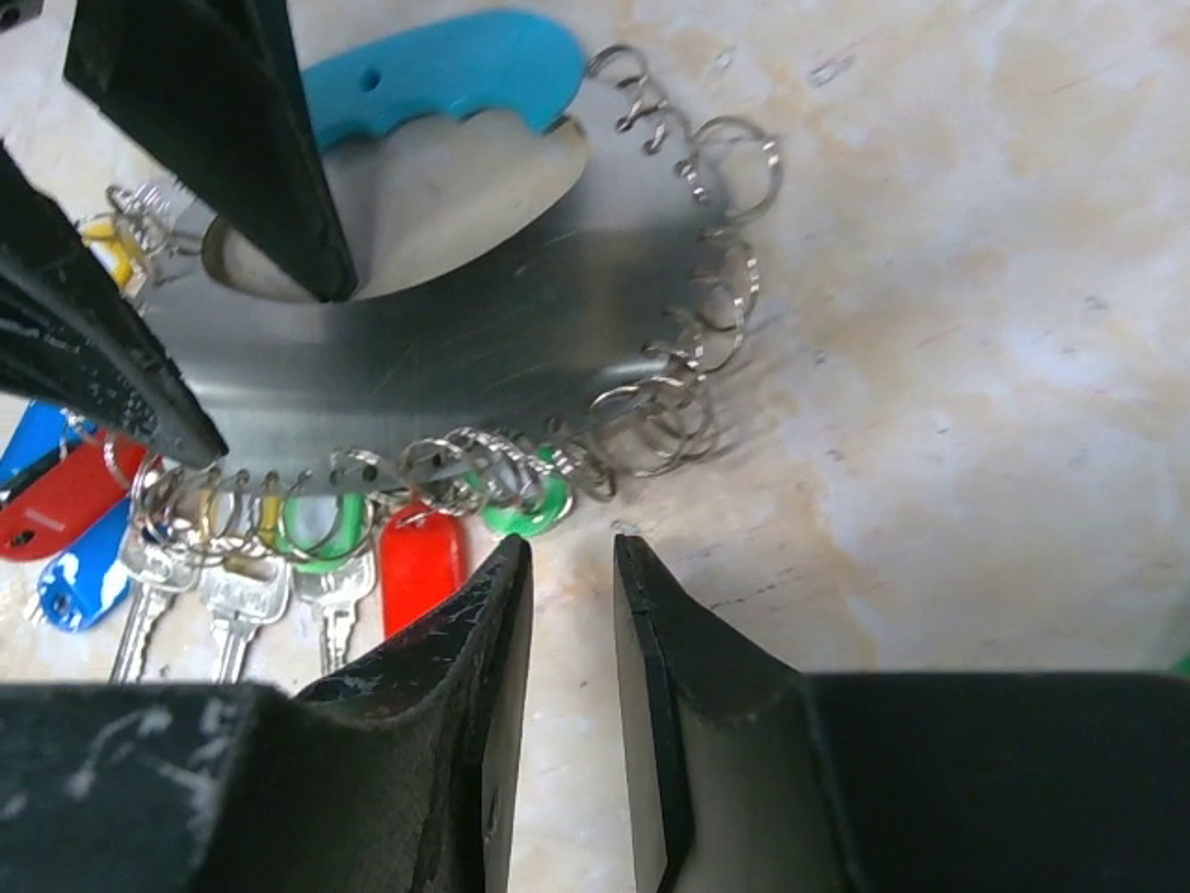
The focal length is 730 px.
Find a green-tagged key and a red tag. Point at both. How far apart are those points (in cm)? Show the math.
Green-tagged key: pixel (317, 534), depth ≈ 18.8 cm
Red tag: pixel (423, 557), depth ≈ 17.8 cm
Difference in the image plane ≈ 3.0 cm
Depth difference = 18.8 - 17.8 = 1.0 cm
Total distance = √(difference in the image plane² + depth difference²) = √(3.0² + 1.0²) = 3.2 cm
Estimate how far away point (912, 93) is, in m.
0.163
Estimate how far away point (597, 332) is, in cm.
17.2
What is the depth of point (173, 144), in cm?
16.9
